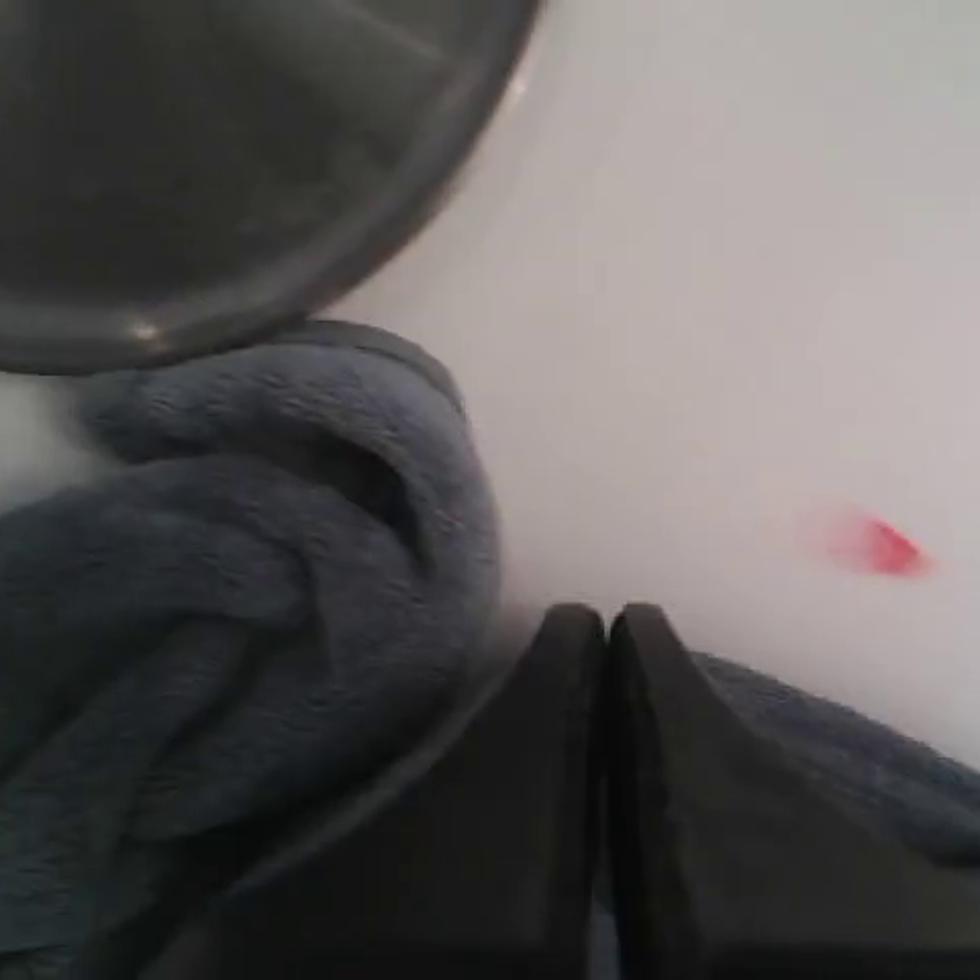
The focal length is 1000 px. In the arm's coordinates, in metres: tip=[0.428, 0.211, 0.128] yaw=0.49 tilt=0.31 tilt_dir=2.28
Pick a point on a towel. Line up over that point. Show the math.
Towel: pixel (207, 638)
Spot straight below the gripper: (625, 551)
Error right in the image ≈ -0.089 m
Error up in the image ≈ -0.014 m
Image right, in the arm's axes = (cos(yaw), sin(yaw)) = (cos(0.49), sin(0.49)) = (0.882, 0.471)
Image up, in the arm's axes = (-sin(yaw), cos(yaw)) = (-0.471, 0.882)
Move = error right × image right + error up × image up = -0.089 × (0.882, 0.471) + (-0.014) × (-0.471, 0.882) = (-0.072, -0.054) m
New position = tip + move = (0.428, 0.211) + (-0.072, -0.054) = (0.356, 0.157) m
Distance to move = √((-0.072)² + (-0.054)²) = 0.090 m
Lined up before moving (within 0.02 m)? 0.090 ≥ 0.02, so no
